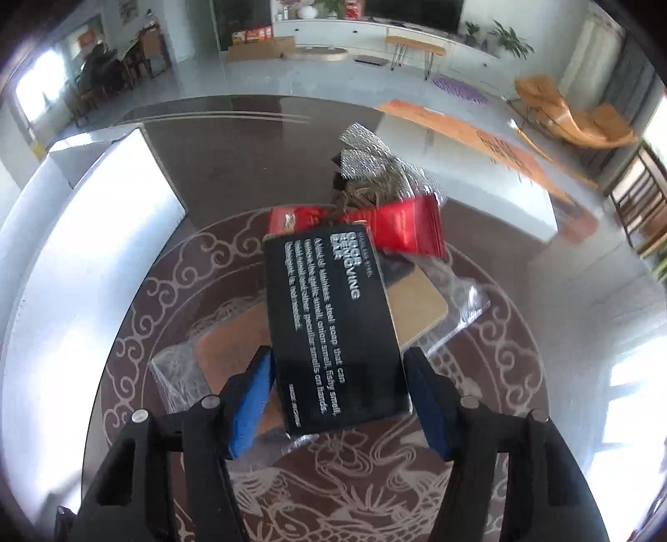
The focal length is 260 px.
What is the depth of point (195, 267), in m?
0.174
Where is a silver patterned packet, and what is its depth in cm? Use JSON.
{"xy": [371, 163], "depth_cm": 15.7}
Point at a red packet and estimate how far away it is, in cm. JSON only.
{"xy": [404, 229], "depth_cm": 14.4}
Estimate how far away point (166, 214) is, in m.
0.170
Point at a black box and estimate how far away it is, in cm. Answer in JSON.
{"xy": [334, 325], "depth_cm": 11.4}
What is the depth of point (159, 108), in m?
0.319
